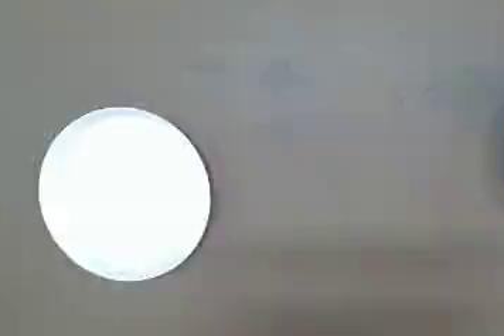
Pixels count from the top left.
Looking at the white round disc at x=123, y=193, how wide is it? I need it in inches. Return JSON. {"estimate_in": 7.4}
